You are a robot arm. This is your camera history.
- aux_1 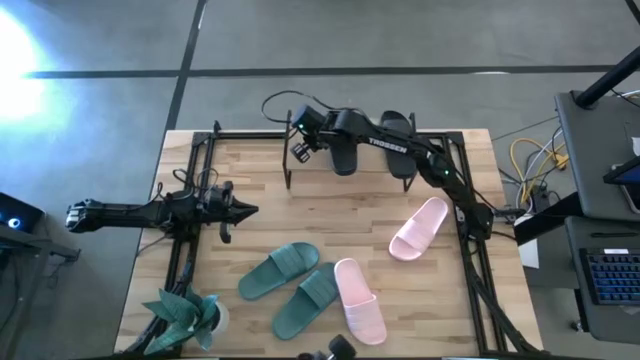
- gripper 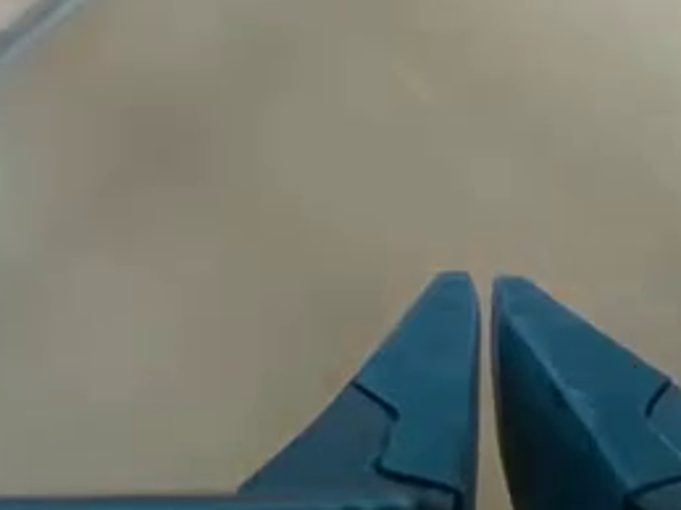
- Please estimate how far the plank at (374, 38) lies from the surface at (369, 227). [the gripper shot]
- 65mm.
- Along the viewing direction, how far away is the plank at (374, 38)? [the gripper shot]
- 283mm.
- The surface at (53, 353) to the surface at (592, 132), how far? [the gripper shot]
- 182mm.
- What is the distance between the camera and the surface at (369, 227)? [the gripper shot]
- 273mm.
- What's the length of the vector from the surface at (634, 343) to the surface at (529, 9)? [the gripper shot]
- 117mm.
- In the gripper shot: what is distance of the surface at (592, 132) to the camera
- 277mm.
